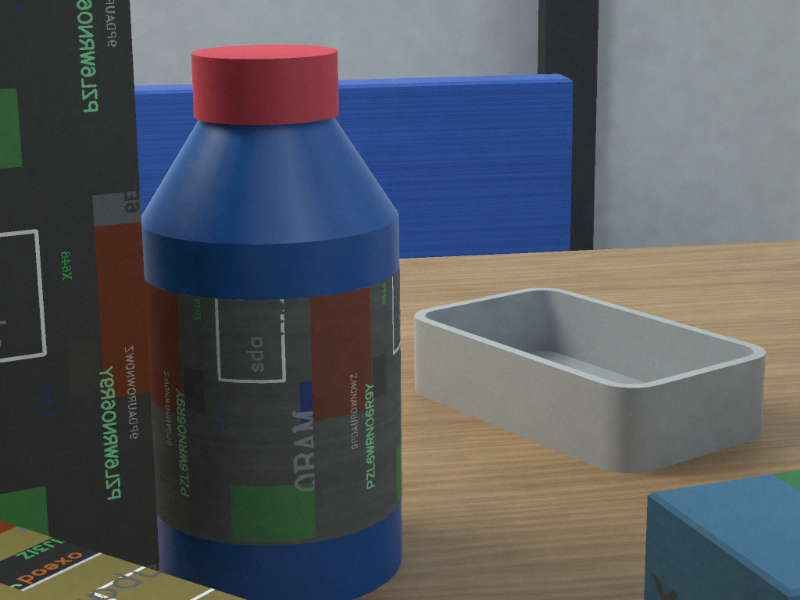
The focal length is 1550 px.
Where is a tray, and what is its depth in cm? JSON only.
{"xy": [584, 400], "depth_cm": 40.0}
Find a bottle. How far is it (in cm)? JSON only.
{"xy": [274, 339], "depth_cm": 30.6}
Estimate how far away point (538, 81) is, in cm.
205.7
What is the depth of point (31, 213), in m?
0.253
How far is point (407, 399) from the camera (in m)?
0.455
